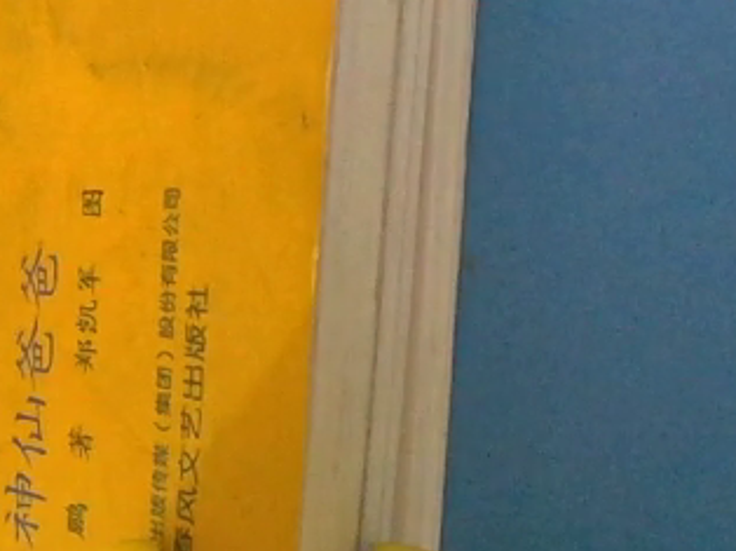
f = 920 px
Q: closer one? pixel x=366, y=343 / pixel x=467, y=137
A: pixel x=366, y=343
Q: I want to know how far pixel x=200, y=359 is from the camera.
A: 0.086 meters
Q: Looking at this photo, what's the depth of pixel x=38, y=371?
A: 0.098 meters
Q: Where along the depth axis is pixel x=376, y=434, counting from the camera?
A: 0.092 meters
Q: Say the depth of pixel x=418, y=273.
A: 0.099 meters
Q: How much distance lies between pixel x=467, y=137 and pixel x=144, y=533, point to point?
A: 0.058 meters
